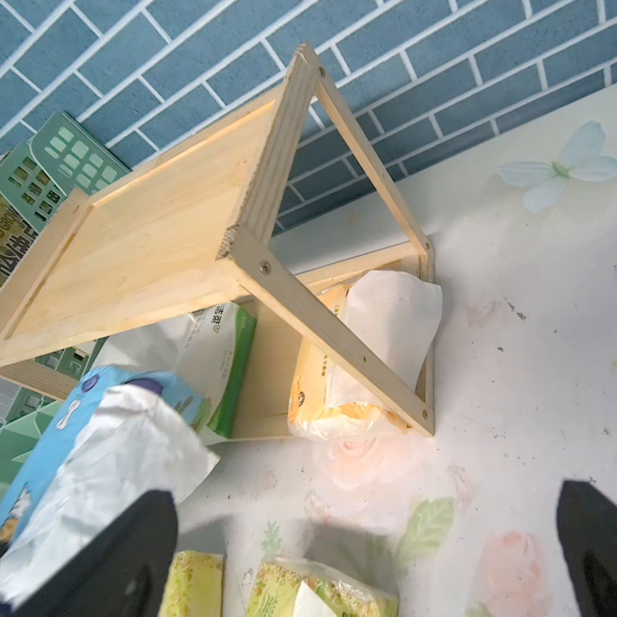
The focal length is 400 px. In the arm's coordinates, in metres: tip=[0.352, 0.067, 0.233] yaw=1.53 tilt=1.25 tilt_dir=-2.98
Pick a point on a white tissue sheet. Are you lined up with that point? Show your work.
White tissue sheet: pixel (391, 301)
Spot straight below the gripper: (550, 600)
Error right in the picture ≈ -0.060 m
Error up in the picture ≈ 0.186 m
Picture right, in the arm's axes = (cos(yaw), sin(yaw)) = (cos(1.53), sin(1.53)) = (0.041, 0.999)
Picture up, in the arm's axes = (-sin(yaw), cos(yaw)) = (-0.999, 0.041)
Move = error right × picture right + error up × picture up = -0.060 × (0.041, 0.999) + 0.186 × (-0.999, 0.041) = (-0.188, -0.052) m
New position = tip + move = (0.352, 0.067) + (-0.188, -0.052) = (0.164, 0.015) m
Distance to move = √((-0.188)² + (-0.052)²) = 0.195 m
Lined up (within 0.02 m)? 0.195 ≥ 0.02, so no
